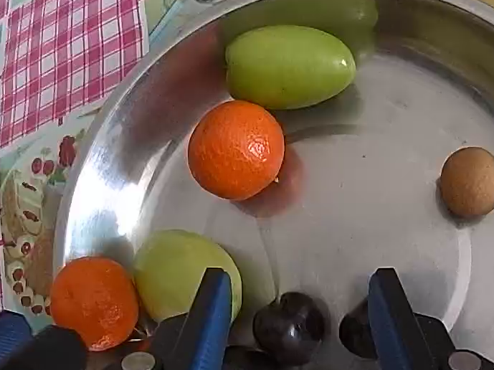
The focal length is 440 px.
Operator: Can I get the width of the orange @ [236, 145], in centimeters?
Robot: 4 cm
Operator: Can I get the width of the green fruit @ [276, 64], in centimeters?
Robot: 4 cm
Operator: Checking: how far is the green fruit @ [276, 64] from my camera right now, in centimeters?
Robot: 17 cm
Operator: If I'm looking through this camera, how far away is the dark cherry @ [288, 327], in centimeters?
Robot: 15 cm
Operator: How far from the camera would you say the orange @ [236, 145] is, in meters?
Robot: 0.17 m
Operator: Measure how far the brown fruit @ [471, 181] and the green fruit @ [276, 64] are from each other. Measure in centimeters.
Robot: 9 cm
